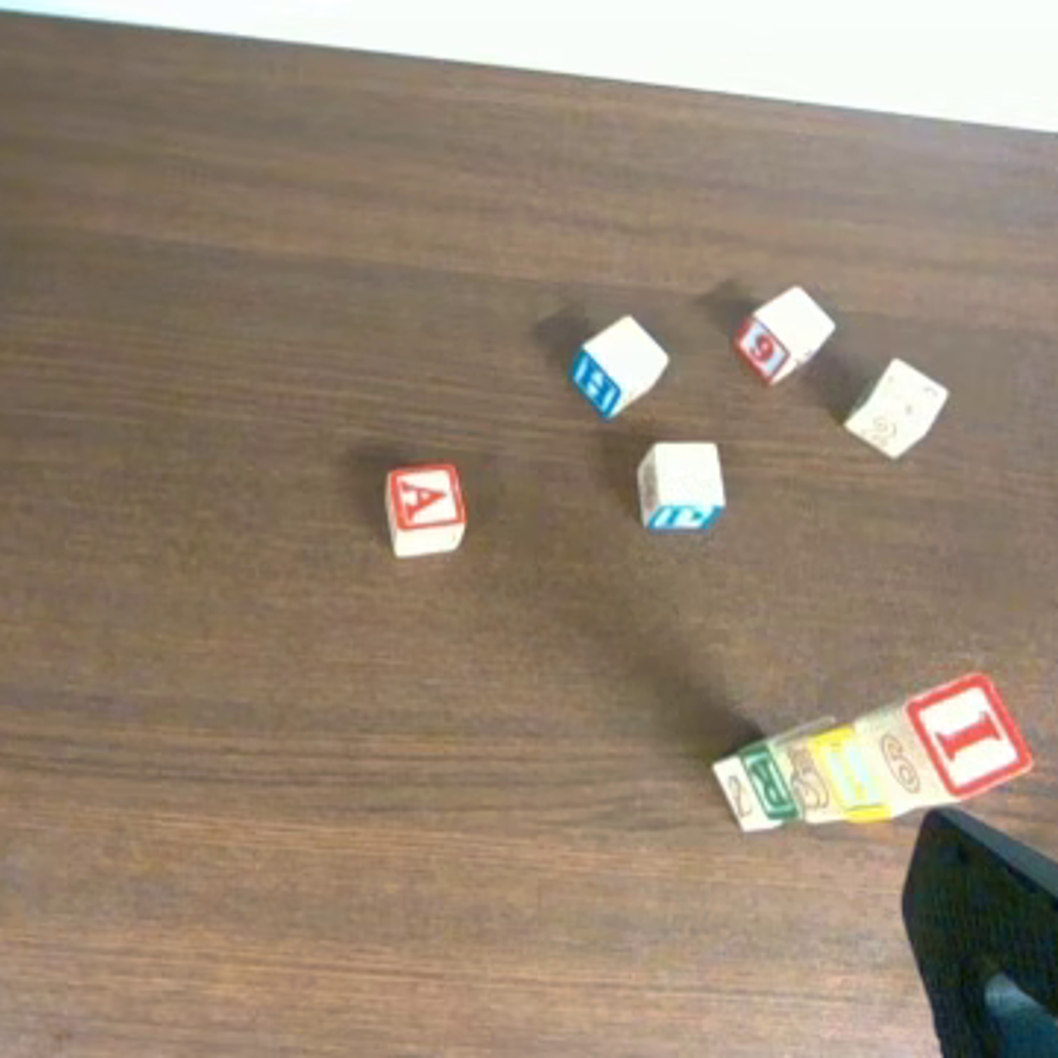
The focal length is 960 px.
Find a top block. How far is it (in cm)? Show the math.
Location: (624, 357)
Edge pixels: (583, 395), (650, 337)
Size in the image = √((650 − 583)² + (395 − 337)²) = 89 px
Real size ≈ 4.2 cm
Depth = focal length × real size / size in the image = 960 × 4.2 / 89 = 45.3 cm
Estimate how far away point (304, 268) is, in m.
0.493
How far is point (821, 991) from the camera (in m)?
0.388
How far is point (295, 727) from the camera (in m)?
0.407
